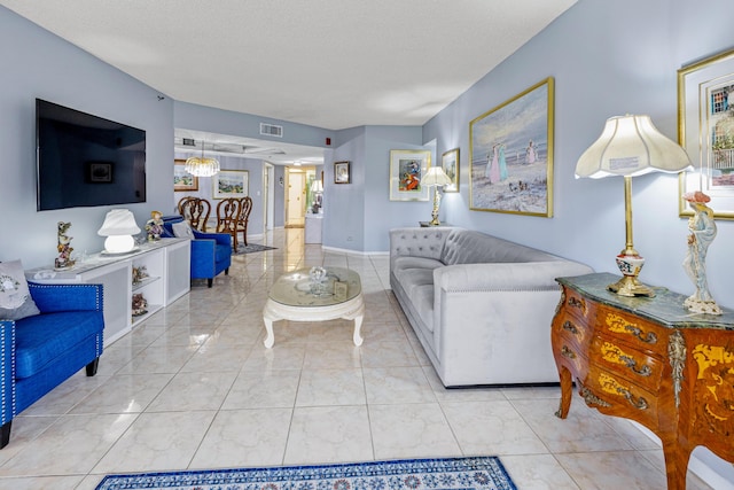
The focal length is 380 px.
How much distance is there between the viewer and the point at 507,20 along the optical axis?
2998 millimetres

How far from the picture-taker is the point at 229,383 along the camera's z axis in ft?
8.23

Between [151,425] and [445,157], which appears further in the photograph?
[445,157]

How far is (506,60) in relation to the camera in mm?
3811

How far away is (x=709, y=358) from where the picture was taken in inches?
54.6

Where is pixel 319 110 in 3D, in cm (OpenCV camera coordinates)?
(-80, -226, 640)

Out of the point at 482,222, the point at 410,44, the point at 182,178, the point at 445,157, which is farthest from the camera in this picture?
the point at 182,178

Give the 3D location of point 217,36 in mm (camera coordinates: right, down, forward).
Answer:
(-1336, -1863, 3389)

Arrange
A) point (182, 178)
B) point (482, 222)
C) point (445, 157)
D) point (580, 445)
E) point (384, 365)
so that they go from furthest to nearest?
point (182, 178), point (445, 157), point (482, 222), point (384, 365), point (580, 445)

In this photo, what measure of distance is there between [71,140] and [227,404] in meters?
2.74

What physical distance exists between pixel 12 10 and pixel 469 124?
4421 mm

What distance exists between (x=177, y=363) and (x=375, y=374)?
1.47m

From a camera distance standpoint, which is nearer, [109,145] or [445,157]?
[109,145]

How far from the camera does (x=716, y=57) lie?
1.68 metres

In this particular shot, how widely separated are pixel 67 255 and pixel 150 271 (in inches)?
49.3

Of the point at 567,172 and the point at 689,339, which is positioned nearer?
the point at 689,339

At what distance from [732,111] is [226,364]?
3.18m

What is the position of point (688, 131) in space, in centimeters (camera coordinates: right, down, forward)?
(153, -54, 180)

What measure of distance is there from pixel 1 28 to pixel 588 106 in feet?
14.2

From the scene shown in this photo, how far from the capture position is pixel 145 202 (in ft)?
15.8

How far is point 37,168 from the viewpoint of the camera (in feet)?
9.73

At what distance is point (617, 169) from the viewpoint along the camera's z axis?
1725mm

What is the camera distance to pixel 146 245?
4.17 m
